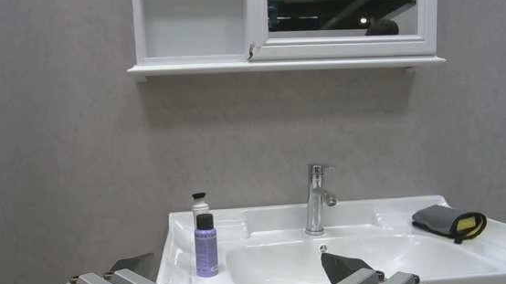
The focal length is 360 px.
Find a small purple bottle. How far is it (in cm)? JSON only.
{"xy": [205, 236], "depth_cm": 70.0}
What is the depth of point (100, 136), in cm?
98.9
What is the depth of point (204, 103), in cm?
99.5
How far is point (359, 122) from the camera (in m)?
1.031
